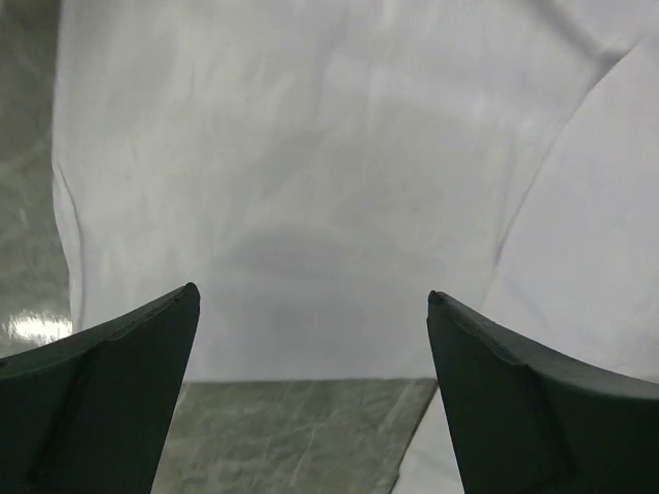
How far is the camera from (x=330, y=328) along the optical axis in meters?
0.30

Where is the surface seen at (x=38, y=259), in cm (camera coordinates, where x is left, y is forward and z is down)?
(17.8, 24.5, 0.6)

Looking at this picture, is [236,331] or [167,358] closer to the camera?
[167,358]

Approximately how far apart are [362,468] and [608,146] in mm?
358

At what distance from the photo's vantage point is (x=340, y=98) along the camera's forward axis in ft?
0.95

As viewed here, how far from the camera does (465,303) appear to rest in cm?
33.6

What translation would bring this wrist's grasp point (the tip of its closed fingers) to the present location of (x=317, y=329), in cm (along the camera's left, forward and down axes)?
(0.2, 15.1, 4.2)

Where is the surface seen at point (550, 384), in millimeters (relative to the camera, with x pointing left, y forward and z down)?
(-38, 69, 23)

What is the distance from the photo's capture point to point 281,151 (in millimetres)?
282

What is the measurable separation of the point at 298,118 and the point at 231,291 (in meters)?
0.13

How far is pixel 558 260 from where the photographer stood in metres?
0.36

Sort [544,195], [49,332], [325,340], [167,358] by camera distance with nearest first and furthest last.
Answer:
[167,358] < [49,332] < [325,340] < [544,195]

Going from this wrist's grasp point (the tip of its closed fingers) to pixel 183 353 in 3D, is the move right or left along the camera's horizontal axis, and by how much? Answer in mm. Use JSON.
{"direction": "left", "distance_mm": 43}

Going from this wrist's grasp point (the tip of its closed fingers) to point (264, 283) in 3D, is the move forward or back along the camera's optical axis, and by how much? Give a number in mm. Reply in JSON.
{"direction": "forward", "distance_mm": 137}

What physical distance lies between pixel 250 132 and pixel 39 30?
5.25 inches

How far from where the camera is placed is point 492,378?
0.09 m

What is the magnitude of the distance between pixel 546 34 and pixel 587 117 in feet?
0.27

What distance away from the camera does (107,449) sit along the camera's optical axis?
9.0 centimetres

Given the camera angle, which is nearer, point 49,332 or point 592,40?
point 49,332

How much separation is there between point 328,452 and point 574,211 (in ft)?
0.98

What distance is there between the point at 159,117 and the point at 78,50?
5.8cm

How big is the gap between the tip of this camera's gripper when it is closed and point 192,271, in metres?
0.15

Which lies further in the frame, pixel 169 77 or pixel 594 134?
pixel 594 134

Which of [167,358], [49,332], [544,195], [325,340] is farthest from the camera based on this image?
[544,195]

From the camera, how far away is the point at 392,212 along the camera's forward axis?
310 millimetres

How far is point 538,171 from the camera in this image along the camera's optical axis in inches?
13.63

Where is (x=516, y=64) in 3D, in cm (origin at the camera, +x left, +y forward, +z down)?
(-15.6, 33.1, -15.4)
